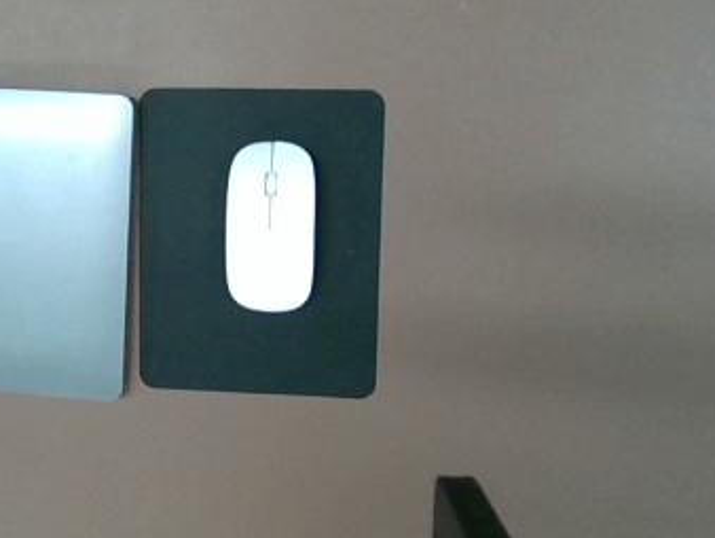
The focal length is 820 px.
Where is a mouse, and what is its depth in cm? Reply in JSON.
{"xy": [271, 176], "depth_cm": 53.5}
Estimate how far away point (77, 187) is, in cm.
55.3
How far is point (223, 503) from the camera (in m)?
0.578
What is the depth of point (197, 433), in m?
0.575
